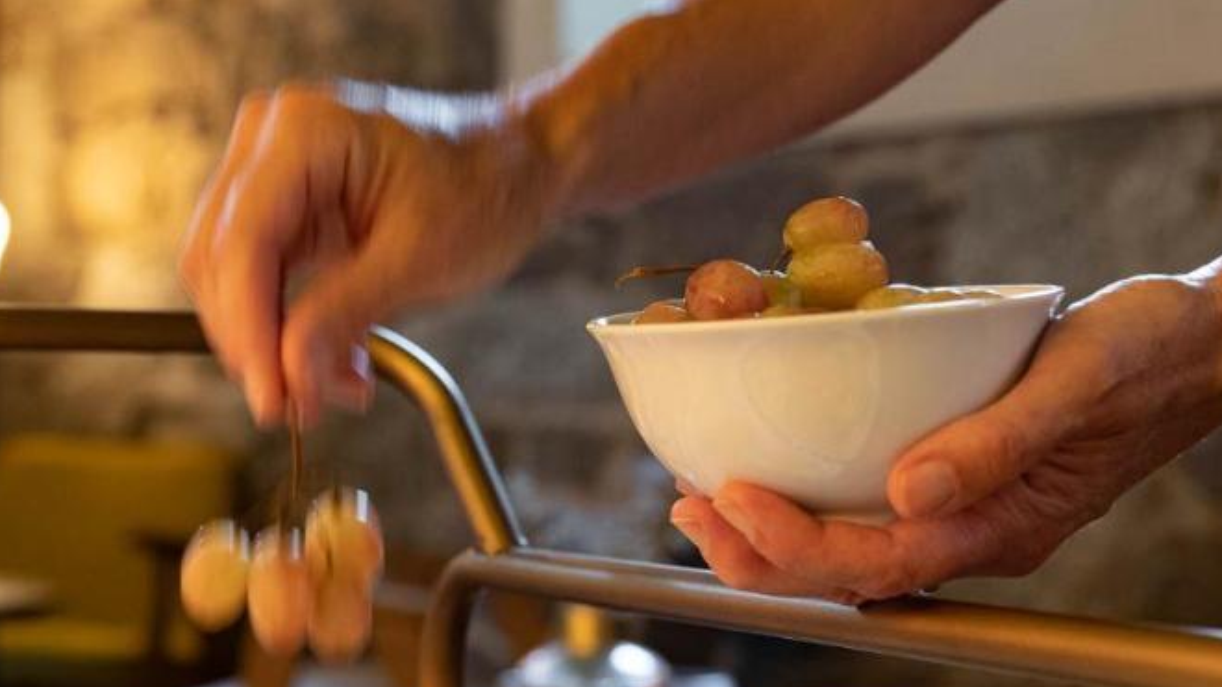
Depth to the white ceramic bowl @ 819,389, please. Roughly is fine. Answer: 113 cm
